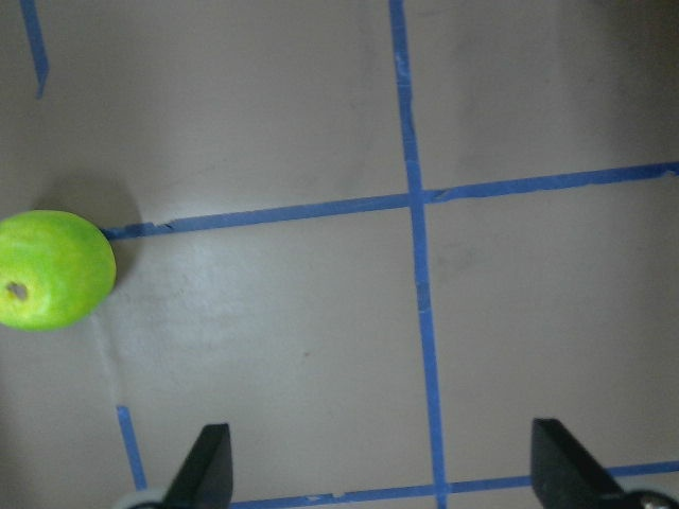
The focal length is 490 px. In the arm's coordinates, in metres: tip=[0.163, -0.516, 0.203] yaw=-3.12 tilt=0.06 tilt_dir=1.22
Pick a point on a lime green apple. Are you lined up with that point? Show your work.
Lime green apple: pixel (57, 264)
Where the gripper would land: (364, 284)
Error right in the picture ≈ -0.192 m
Error up in the picture ≈ 0.029 m
Picture right, in the arm's axes = (cos(yaw), sin(yaw)) = (cos(-3.12), sin(-3.12)) = (-1.000, -0.022)
Picture up, in the arm's axes = (-sin(yaw), cos(yaw)) = (0.022, -1.000)
Move = error right × picture right + error up × picture up = -0.192 × (-1.000, -0.022) + 0.029 × (0.022, -1.000) = (0.193, -0.025) m
Target = tip + move = (0.163, -0.516) + (0.193, -0.025) = (0.356, -0.541) m
Distance to move = √(0.193² + (-0.025)²) = 0.195 m
Lined up (within 0.02 m)? 0.195 ≥ 0.02, so no
